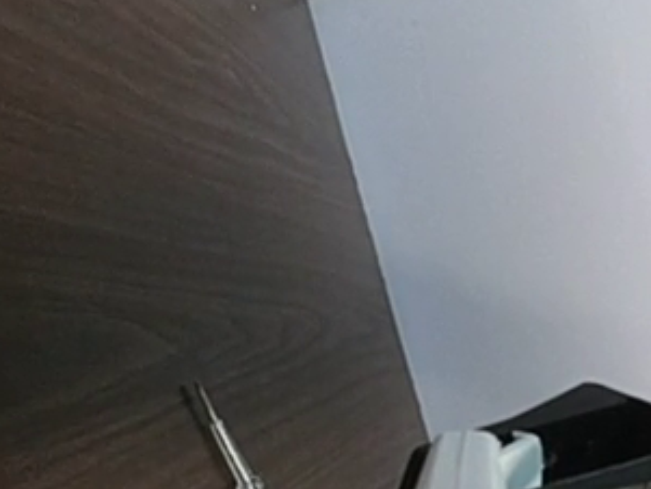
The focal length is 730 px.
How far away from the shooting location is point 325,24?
2.999 ft

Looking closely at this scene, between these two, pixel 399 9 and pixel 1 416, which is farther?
pixel 399 9

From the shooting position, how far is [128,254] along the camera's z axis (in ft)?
1.100

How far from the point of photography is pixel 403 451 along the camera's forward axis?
668 mm

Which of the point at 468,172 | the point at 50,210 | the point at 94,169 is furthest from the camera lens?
the point at 468,172

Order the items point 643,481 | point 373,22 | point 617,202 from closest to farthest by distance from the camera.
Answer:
point 643,481 < point 617,202 < point 373,22

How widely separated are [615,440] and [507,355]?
24.59 inches

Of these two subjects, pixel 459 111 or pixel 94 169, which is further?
pixel 459 111

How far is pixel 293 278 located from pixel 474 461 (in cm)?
42.2

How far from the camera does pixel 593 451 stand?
190 millimetres

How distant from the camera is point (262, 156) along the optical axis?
55.5 centimetres

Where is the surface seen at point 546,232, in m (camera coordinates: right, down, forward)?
(0.251, -0.016, 0.804)

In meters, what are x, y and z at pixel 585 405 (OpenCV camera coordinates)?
(0.073, 0.045, 0.191)

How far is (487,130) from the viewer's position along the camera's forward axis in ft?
2.745

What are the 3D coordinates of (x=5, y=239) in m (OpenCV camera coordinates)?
(-0.119, -0.005, 0.254)

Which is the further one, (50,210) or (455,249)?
(455,249)

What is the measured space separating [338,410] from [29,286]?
32.3 cm

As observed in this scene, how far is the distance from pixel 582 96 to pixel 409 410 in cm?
41.6

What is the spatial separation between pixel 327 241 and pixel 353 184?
0.553ft

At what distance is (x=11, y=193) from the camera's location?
0.266 m

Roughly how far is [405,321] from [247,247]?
1.312 ft

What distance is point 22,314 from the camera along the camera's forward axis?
0.251 m

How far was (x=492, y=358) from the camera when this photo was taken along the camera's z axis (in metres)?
0.804
